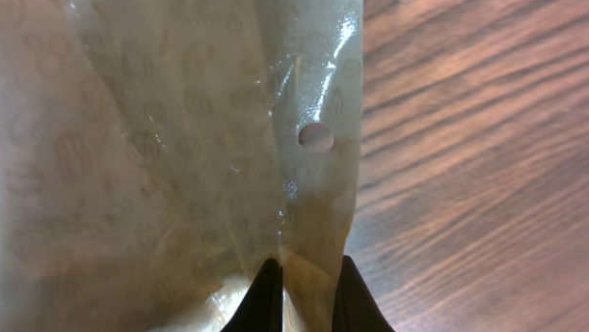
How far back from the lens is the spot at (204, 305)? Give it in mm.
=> 95
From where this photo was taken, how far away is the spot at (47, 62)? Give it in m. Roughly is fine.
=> 0.06
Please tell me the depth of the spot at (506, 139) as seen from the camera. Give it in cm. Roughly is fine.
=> 10
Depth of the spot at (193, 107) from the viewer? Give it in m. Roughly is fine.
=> 0.07
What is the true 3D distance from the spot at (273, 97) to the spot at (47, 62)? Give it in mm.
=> 46
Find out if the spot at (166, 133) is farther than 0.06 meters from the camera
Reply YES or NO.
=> YES
